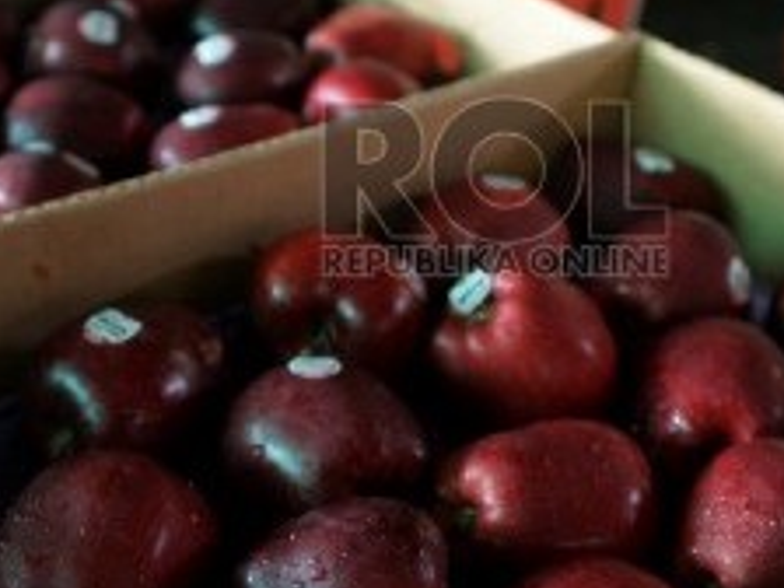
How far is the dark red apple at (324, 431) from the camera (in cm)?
76.6
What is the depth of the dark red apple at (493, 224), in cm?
97.7
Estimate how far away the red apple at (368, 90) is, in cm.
112.7
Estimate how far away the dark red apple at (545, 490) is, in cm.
75.9
